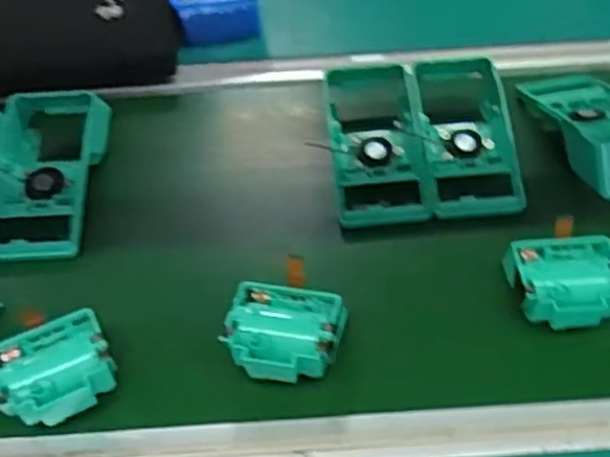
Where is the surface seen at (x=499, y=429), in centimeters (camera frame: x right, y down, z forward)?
(13.1, 13.5, 46.0)

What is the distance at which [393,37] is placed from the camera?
1364mm

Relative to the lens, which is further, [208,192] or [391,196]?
[208,192]

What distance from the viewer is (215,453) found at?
0.46 metres

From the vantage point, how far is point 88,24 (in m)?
0.84

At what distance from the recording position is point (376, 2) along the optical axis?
1.35 meters

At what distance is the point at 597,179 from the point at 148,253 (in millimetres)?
393

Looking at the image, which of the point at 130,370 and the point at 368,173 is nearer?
the point at 130,370

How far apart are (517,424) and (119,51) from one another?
59.2 cm

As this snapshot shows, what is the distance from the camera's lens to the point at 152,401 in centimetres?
49.9

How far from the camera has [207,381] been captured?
1.672 ft

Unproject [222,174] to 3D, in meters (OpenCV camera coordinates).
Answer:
(-0.081, -0.053, 0.712)

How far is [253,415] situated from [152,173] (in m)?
0.30

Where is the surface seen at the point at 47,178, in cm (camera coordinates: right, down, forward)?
(-22.7, -4.3, 65.0)

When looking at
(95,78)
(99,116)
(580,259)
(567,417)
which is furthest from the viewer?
(95,78)

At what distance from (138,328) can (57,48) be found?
40.5 centimetres

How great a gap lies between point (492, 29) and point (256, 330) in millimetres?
971

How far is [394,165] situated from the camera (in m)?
0.63

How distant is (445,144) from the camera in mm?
638

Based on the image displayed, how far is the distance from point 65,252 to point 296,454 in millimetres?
270

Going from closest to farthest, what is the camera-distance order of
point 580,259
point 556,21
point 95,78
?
point 580,259
point 95,78
point 556,21

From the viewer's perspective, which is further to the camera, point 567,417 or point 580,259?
point 580,259

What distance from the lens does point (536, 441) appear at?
44.9cm
